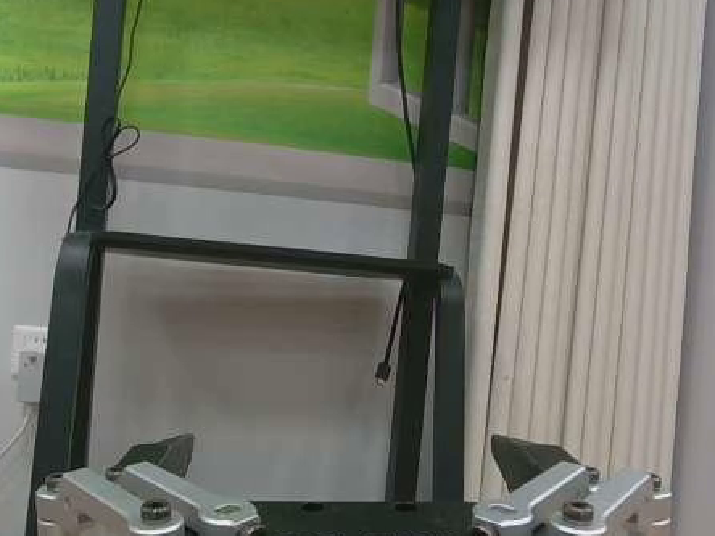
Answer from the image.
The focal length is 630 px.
> Can you tell how far the spot at [136, 205] is from the camera (centimetres)? A rough figure will do. Answer in a sentence.
The estimated depth of the spot at [136, 205] from the camera is 104 centimeters.
> Tell me the distance from the viewpoint to the spot at [335, 227]. In centimetres, please. A rough figure will do. Answer in a sentence.
The z-distance from the camera to the spot at [335, 227] is 112 centimeters.
> please estimate depth for the spot at [240, 155]
In centimetres, please. A rough figure will do. Answer in a sentence.
From the viewpoint of this photo, the spot at [240, 155] is 108 centimeters away.
> the depth at the spot at [242, 472] (centimetres)? A rough figure will do. Answer in a sentence.
Looking through the camera, the spot at [242, 472] is about 108 centimeters away.
